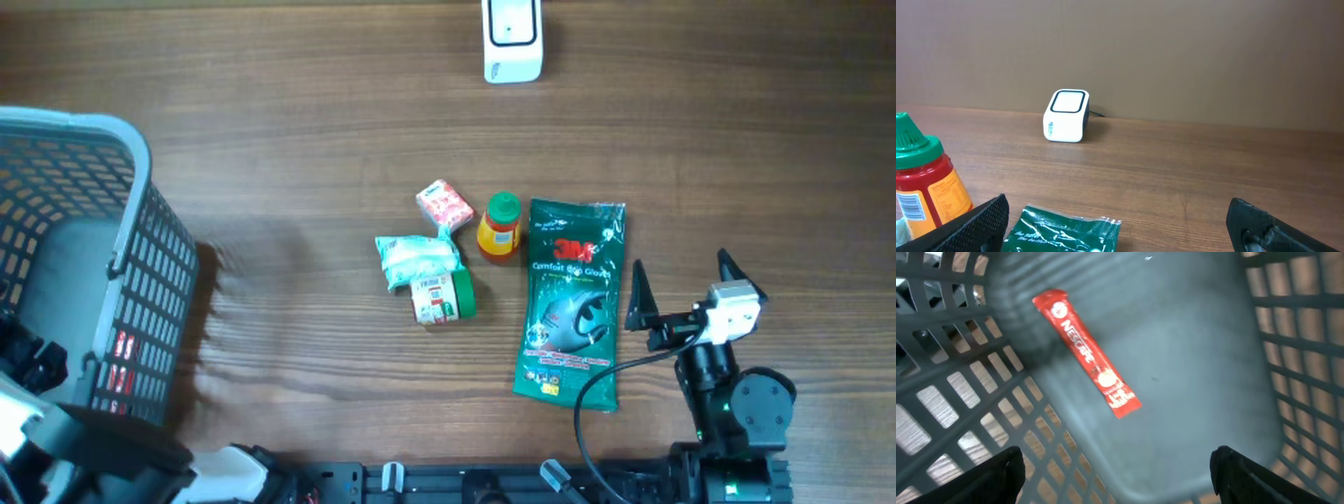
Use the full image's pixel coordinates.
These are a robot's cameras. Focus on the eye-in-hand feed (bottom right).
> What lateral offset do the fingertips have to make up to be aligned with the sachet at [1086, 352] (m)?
left 0.035
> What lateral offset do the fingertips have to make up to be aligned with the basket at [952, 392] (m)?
left 0.108
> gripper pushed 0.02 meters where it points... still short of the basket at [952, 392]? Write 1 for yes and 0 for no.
1
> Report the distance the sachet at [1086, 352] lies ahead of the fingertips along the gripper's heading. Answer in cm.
15.5
